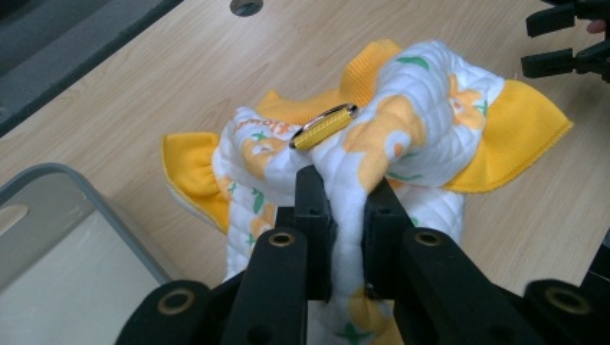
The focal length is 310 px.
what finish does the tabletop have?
light wood grain
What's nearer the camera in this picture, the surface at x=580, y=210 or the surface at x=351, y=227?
the surface at x=351, y=227
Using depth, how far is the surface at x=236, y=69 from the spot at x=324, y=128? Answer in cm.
34 cm
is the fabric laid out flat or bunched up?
It's bunched up and crumpled.
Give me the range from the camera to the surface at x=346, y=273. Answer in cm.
8 cm
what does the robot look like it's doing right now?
It seems to be gripping and handling a piece of fabric on the table.
